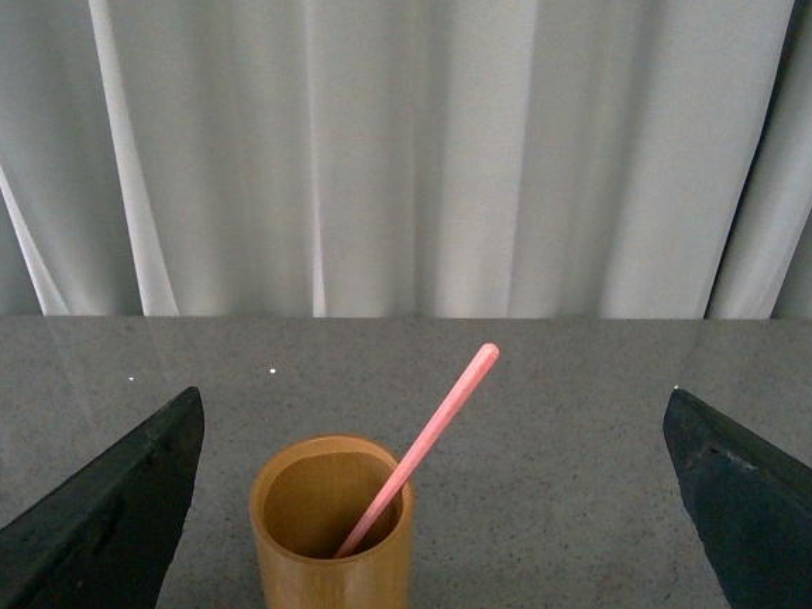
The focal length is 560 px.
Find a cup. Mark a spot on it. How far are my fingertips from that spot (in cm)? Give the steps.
Where the fingertips would meet: at (420, 404), depth ≈ 10.0 cm
Cup: at (312, 492), depth ≈ 31.6 cm
Forward = object depth - fingertip depth = 31.6 - 10.0 = 21.6 cm
Right of the fingertips ≈ -4.4 cm
Down from the fingertips ≈ 9.9 cm
Distance = √(forward² + right² + down²) = √(21.6² + (-4.4)² + 9.9²) = 24.2 cm
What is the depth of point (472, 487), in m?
0.449
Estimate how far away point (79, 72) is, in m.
0.549
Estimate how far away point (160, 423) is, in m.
0.087
